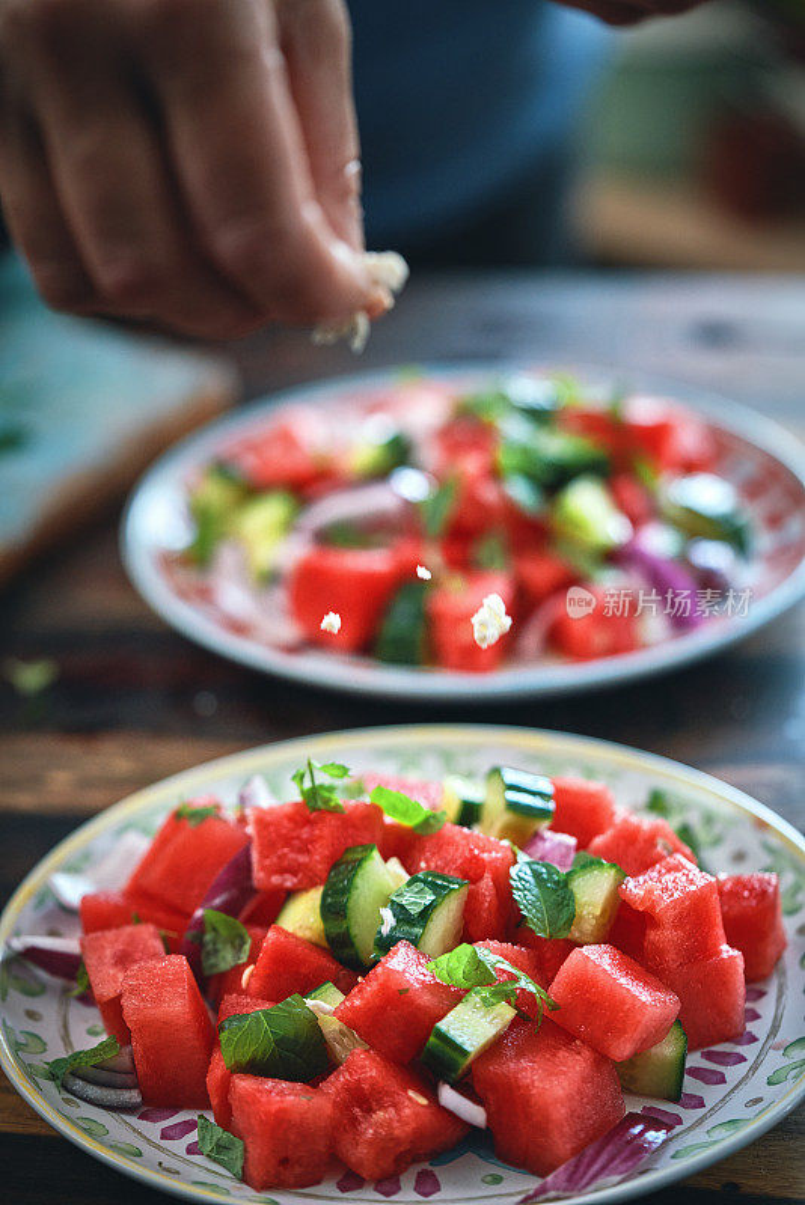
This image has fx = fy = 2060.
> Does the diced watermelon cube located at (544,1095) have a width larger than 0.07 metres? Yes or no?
no
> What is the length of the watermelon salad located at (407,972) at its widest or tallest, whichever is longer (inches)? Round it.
9 inches, roughly.
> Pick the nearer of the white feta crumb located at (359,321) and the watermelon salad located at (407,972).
The watermelon salad, it seems.
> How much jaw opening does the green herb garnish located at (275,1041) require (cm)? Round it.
The green herb garnish located at (275,1041): about 2 centimetres.
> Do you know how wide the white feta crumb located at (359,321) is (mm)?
It measures about 17 millimetres.
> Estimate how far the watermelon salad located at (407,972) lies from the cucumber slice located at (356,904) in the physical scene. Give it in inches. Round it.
Straight line: 1 inch.
